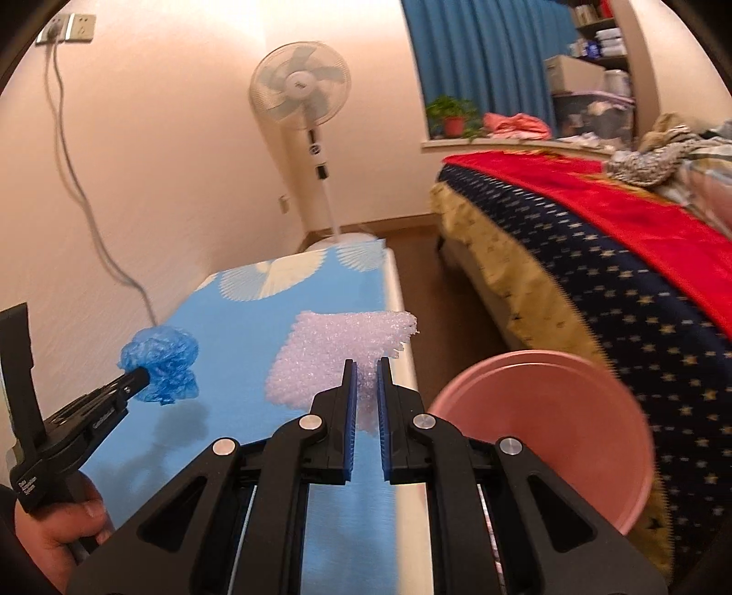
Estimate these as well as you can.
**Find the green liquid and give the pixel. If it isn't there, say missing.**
missing

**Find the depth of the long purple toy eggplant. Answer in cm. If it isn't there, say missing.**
missing

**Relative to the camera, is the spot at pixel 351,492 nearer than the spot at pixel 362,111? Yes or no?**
yes

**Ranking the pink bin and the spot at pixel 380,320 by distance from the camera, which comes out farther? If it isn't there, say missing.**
the pink bin

